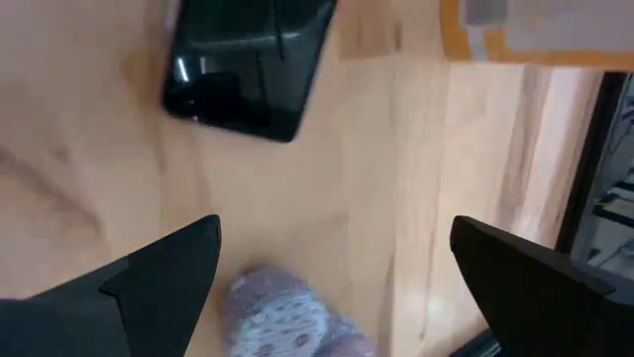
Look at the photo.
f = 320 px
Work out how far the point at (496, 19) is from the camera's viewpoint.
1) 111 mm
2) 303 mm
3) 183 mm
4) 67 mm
3
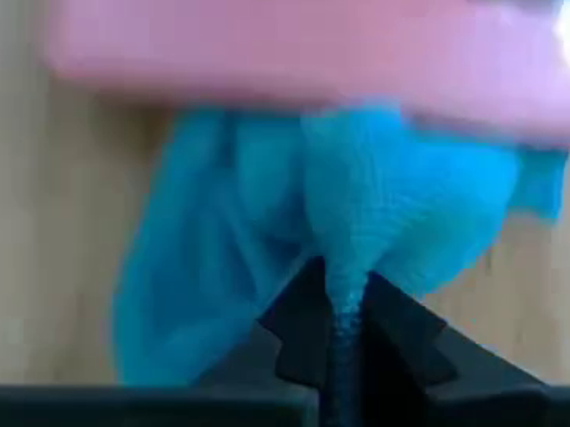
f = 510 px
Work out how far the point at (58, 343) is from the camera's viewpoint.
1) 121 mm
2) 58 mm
1
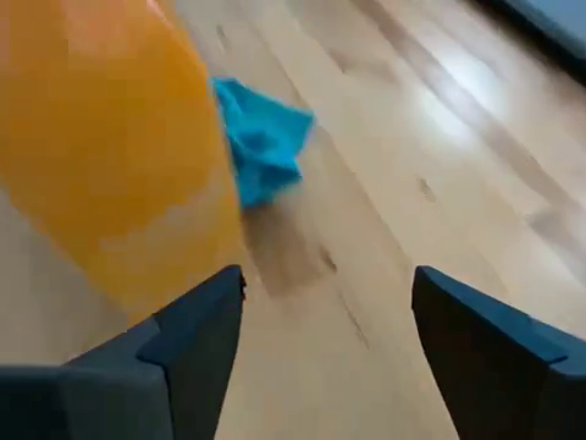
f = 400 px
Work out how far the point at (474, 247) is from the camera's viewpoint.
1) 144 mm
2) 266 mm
2
